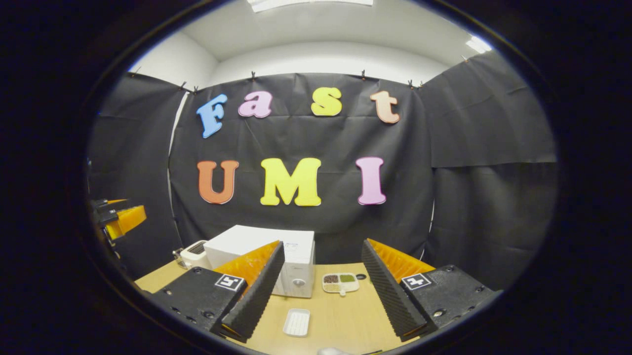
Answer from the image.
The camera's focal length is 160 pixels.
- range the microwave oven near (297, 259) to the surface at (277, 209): 0.501 metres
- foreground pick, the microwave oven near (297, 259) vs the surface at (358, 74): The microwave oven near (297, 259)
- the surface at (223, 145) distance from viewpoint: 0.870 metres
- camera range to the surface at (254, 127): 0.893 metres
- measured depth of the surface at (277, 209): 0.915 metres
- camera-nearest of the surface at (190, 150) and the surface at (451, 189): The surface at (451, 189)
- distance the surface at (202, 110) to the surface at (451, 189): 1.793 metres
